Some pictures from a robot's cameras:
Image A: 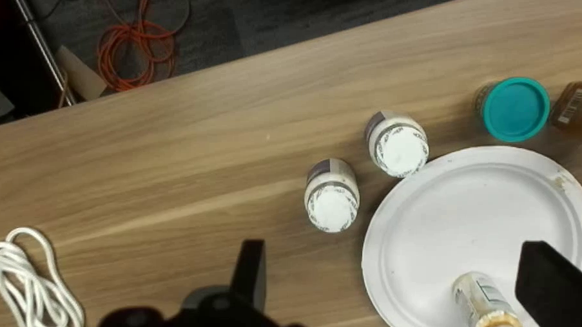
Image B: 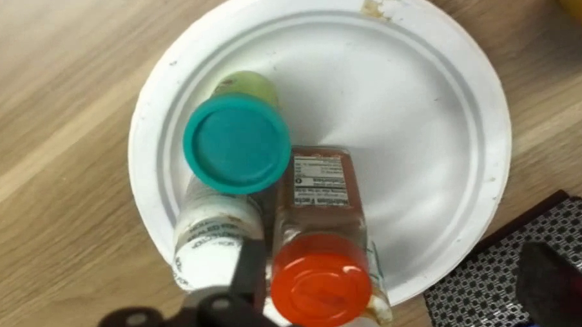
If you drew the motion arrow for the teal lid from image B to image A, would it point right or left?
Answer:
right
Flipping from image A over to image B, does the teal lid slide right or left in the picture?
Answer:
left
